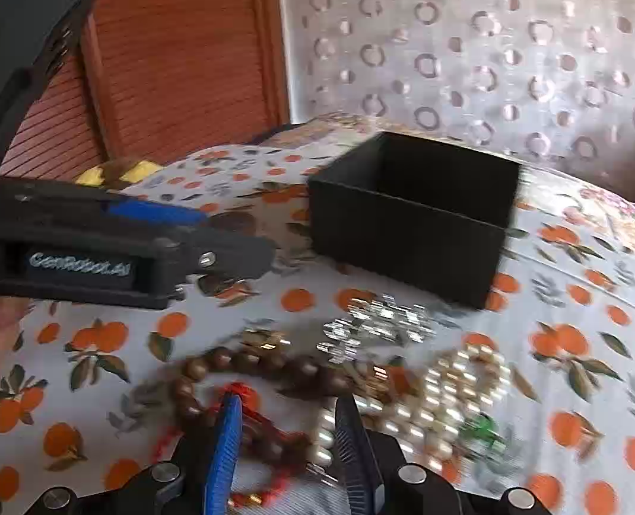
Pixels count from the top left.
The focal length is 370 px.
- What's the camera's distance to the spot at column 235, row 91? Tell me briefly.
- The spot at column 235, row 91 sits 45.8 inches from the camera.
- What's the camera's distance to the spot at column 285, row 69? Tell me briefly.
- The spot at column 285, row 69 sits 86.4 inches from the camera.
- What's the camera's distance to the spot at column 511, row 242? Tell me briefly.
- The spot at column 511, row 242 sits 10.5 inches from the camera.
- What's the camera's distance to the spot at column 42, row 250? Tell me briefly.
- The spot at column 42, row 250 sits 2.8 inches from the camera.
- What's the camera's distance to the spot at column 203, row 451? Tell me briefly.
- The spot at column 203, row 451 sits 3.1 inches from the camera.
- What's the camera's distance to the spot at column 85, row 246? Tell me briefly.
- The spot at column 85, row 246 sits 3.1 inches from the camera.
